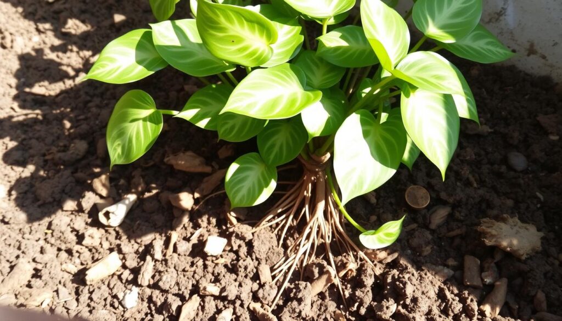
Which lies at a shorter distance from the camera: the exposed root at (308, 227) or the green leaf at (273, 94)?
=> the green leaf
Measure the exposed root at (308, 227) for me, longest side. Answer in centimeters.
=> 13 centimeters
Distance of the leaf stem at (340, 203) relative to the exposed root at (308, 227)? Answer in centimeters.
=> 5 centimeters
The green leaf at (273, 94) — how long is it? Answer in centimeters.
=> 6 centimeters
